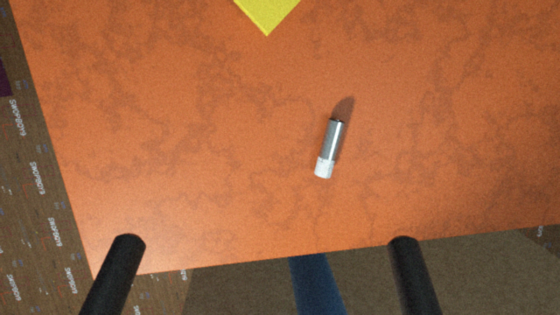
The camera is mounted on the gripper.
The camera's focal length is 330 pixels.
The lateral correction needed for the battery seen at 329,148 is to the right.
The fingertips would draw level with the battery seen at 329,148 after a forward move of 229 millimetres.
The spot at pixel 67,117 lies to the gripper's left.
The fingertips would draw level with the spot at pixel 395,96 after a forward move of 280 millimetres.
